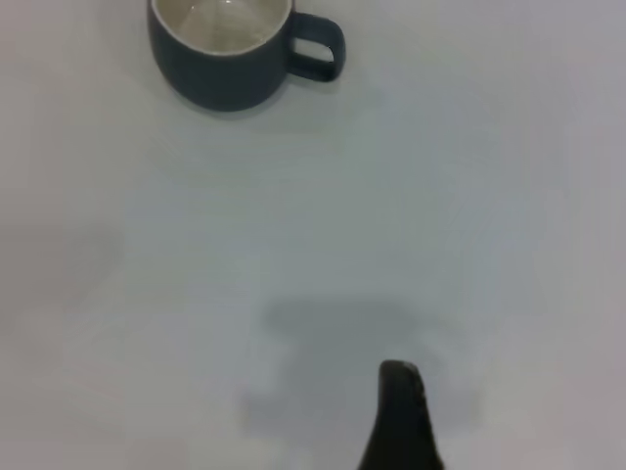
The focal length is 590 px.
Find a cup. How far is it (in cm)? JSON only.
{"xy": [233, 66], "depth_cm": 35.7}
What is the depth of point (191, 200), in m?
0.409
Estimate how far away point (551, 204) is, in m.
0.441
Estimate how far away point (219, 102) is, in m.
0.403
